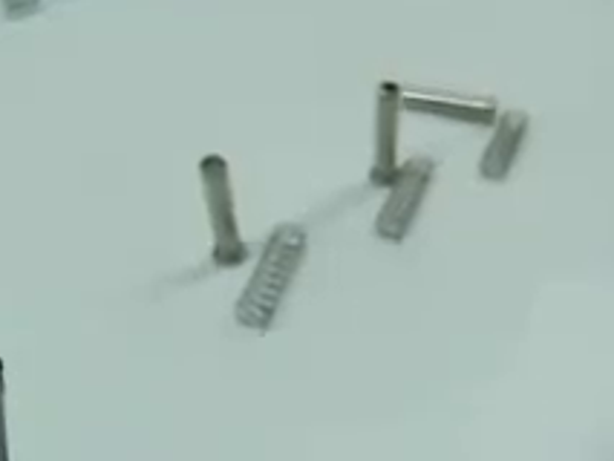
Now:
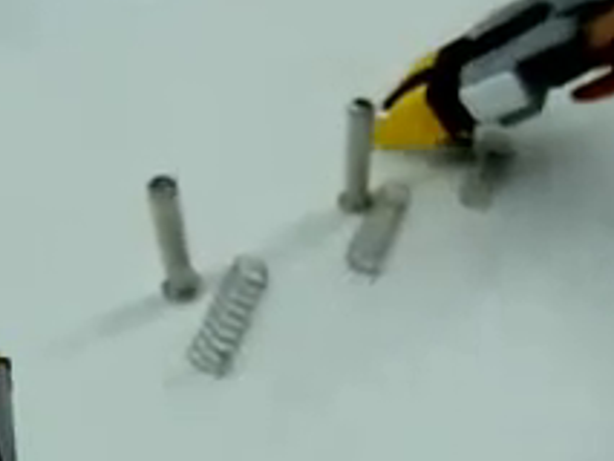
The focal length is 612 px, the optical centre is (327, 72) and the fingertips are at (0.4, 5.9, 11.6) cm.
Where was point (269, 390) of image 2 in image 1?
[308, 349]
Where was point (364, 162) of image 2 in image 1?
[392, 140]
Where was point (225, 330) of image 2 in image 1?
[267, 290]
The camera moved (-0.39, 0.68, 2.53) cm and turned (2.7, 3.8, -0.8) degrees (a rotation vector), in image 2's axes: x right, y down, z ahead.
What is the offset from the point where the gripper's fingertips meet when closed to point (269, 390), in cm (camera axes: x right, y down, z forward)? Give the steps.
Same point in image 1: (308, 349)
Lens distortion: too large to triangulate
Depth ~ 20.2 cm
Right of the camera ~ -2.1 cm
Down from the camera ~ 11.7 cm
From the fingertips = (right, down, depth) - fingertips = (-2.1, 11.7, 20.2) - (0.4, 5.9, 11.6) = (-2.5, 5.8, 8.6) cm
Would closing now pinch that exact spot? no
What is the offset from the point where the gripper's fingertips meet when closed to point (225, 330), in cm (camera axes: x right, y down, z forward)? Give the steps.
Same point in image 1: (267, 290)
Lens distortion: too large to triangulate
Depth ~ 22.2 cm
Right of the camera ~ -4.0 cm
Down from the camera ~ 10.1 cm
From the fingertips = (right, down, depth) - fingertips = (-4.0, 10.1, 22.2) - (0.4, 5.9, 11.6) = (-4.4, 4.2, 10.6) cm
Would closing now pinch that exact spot? no
